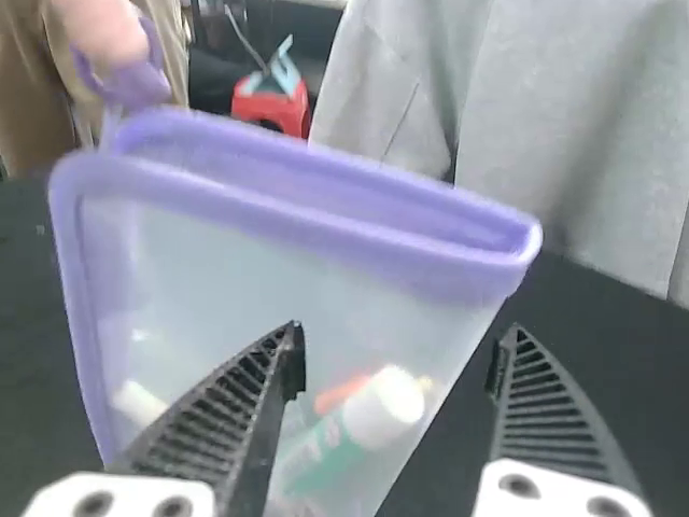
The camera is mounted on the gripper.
Operator: Estimate how far from the lens the point at (x=424, y=117) is. Round it.
Robot: ~26 inches
Operator: Distance to the point at (x=492, y=95) exceeds distance to the point at (x=632, y=85) by how much? Round it.
Robot: ~3 inches
Operator: Say which is more distant from the camera: the point at (x=536, y=22) or the point at (x=363, y=131).
Robot: The point at (x=363, y=131)
Operator: Camera-to-point at (x=612, y=302) range? Round it.
Robot: ~17 inches
Operator: Distance, the point at (x=492, y=95) to the point at (x=612, y=302)? Round it.
Robot: ~12 inches
Operator: Where along the depth axis is the point at (x=591, y=422), counting from the camera? Round it.
Robot: ~4 inches
Operator: How far off is the point at (x=424, y=117) from the point at (x=363, y=131)? Round it.
Robot: ~4 inches
